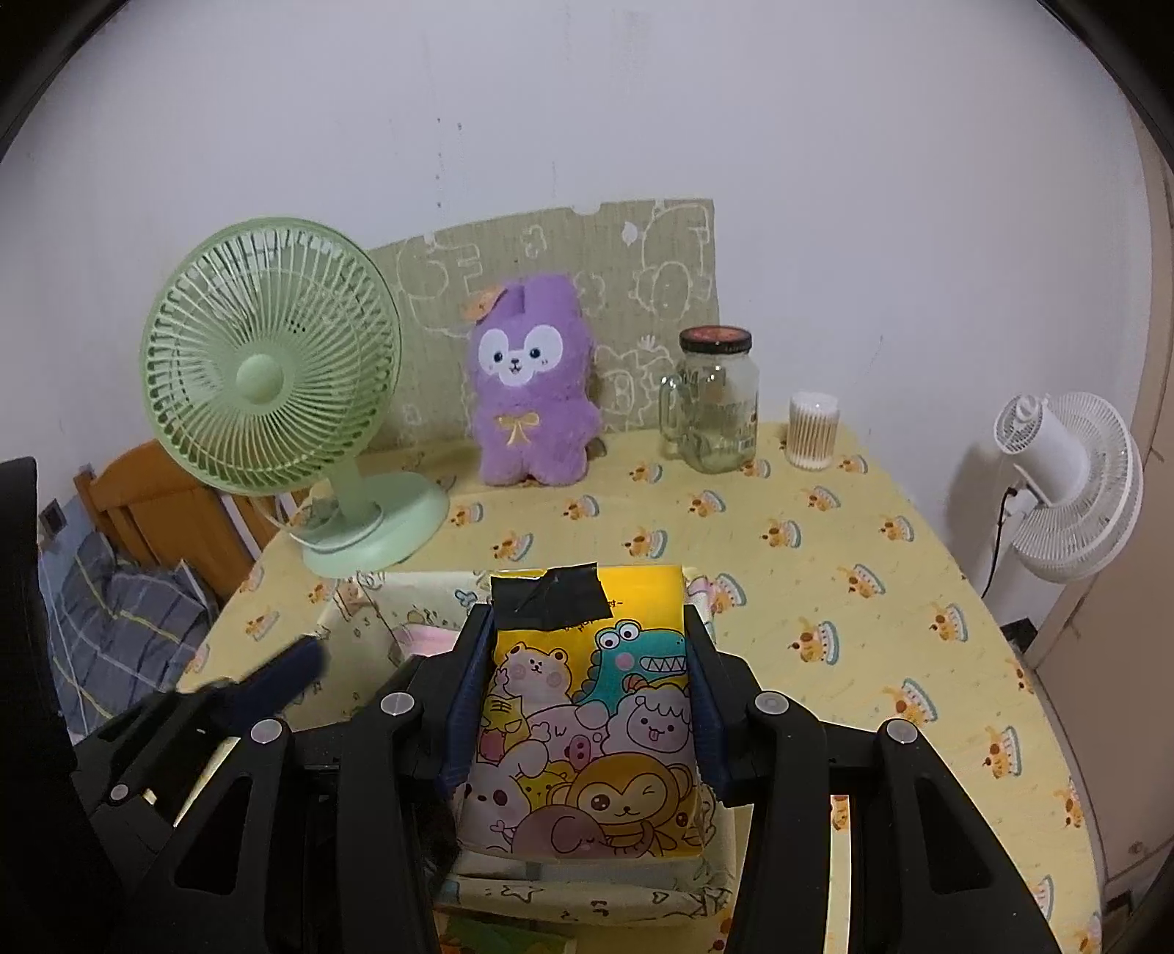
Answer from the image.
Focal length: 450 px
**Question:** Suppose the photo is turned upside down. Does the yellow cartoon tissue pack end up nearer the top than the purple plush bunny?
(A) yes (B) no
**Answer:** (A) yes

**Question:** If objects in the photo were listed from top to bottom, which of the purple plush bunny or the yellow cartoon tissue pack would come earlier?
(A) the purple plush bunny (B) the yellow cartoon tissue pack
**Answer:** (A) the purple plush bunny

